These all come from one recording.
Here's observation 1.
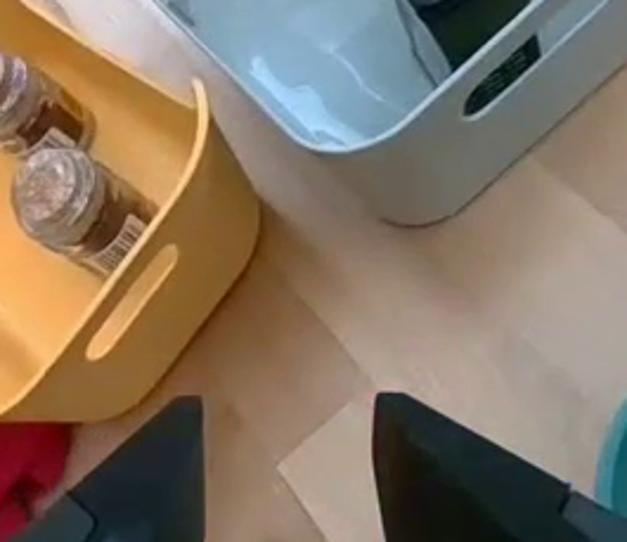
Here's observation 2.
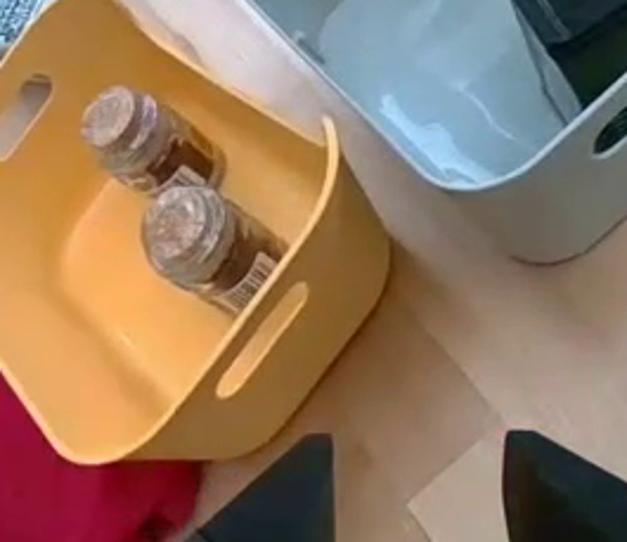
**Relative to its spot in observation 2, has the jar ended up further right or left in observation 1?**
left

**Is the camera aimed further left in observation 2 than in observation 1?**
yes

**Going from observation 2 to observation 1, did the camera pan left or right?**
right

